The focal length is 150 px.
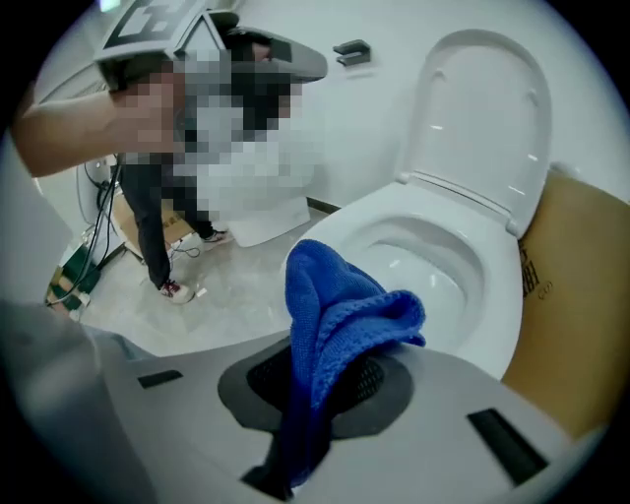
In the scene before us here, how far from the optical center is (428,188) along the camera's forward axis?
34.0 cm

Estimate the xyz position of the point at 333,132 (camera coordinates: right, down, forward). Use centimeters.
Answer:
(10.4, -80.2, 81.9)

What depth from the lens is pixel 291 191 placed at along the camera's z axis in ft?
3.148

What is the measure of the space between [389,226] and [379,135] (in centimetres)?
65.6

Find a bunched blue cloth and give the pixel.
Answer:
(335, 316)

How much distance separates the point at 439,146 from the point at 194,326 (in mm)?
1189

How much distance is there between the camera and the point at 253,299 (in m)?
0.667

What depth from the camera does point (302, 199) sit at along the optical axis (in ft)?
3.560

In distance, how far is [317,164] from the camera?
42.06 inches

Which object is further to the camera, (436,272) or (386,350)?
(436,272)

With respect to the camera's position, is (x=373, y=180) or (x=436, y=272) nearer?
(x=436, y=272)

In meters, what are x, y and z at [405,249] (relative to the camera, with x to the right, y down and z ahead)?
(0.253, -0.012, 0.393)

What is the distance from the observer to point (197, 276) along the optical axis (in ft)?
2.635

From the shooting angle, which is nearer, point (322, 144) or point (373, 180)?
point (373, 180)

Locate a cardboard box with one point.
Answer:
[565, 294]

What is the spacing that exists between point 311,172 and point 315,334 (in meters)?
1.301

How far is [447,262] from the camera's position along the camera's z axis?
313 mm

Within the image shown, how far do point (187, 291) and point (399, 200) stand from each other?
1085 mm

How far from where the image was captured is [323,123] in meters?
0.824
